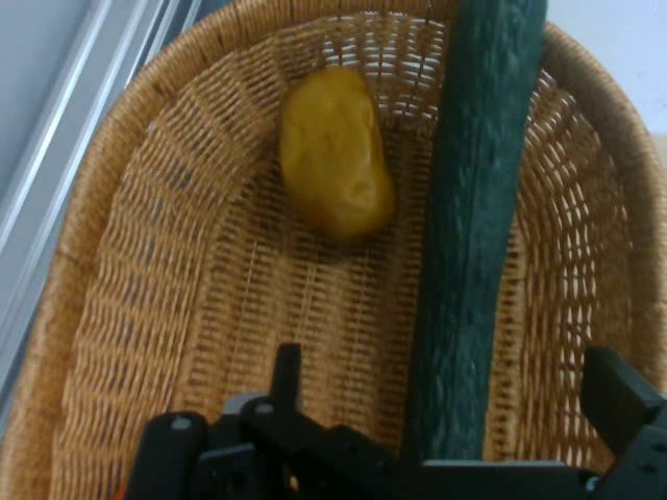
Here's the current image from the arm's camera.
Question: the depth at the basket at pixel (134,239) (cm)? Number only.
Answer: 32.1

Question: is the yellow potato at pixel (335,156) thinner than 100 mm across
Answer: yes

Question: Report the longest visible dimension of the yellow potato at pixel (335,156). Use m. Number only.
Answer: 0.089

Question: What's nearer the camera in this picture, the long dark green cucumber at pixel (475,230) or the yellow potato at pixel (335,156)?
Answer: long dark green cucumber

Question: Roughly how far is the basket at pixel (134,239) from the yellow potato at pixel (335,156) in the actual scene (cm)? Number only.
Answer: 11.0

